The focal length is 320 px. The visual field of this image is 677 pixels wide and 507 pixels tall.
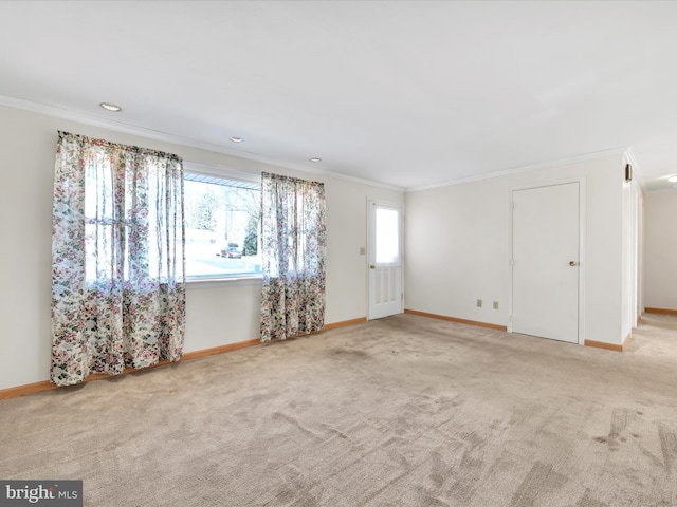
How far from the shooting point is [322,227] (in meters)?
4.74

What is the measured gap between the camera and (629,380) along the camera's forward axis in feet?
9.75

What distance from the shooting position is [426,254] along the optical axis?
19.2ft

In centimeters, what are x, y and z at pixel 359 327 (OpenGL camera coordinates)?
(33, -118, -506)

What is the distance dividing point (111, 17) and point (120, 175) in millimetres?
1760

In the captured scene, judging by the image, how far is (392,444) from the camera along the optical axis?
2.01m

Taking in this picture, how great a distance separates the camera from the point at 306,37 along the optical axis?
1.85 meters

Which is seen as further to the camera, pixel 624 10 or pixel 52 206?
pixel 52 206

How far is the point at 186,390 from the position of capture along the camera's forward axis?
2811 mm

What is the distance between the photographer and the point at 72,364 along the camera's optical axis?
283cm

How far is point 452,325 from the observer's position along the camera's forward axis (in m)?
5.16

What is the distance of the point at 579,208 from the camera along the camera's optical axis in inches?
161

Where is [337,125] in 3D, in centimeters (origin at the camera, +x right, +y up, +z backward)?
(-1, 126, -313)

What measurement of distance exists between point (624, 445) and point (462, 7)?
8.89 ft

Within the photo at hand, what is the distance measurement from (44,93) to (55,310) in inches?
70.3

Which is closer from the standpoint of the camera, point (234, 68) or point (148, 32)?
point (148, 32)

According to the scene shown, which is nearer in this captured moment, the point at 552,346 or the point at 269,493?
the point at 269,493

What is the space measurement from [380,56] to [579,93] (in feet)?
5.42

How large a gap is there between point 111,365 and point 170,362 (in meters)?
0.55

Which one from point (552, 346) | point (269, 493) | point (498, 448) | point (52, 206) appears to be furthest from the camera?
point (552, 346)

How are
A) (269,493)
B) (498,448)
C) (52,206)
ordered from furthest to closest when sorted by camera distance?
(52,206), (498,448), (269,493)

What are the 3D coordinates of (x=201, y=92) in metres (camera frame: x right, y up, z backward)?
(-1.08, 1.27, -2.51)

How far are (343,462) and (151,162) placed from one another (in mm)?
3267
